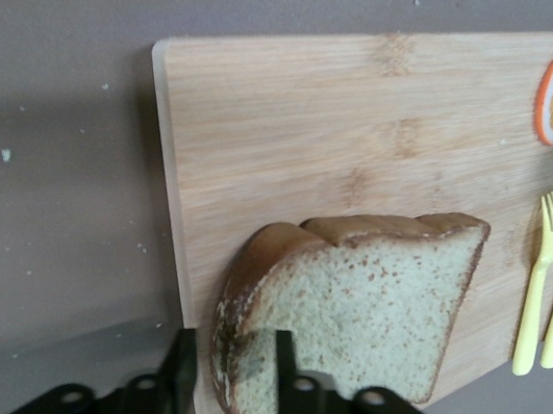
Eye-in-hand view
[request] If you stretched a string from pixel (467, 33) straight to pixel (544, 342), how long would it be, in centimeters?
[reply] 26.8
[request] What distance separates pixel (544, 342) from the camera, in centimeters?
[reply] 33.5
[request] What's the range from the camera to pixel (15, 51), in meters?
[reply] 0.120
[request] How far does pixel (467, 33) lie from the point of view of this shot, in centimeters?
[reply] 20.7
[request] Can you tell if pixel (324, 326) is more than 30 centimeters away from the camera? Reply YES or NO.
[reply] NO
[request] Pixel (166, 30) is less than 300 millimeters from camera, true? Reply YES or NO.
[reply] YES
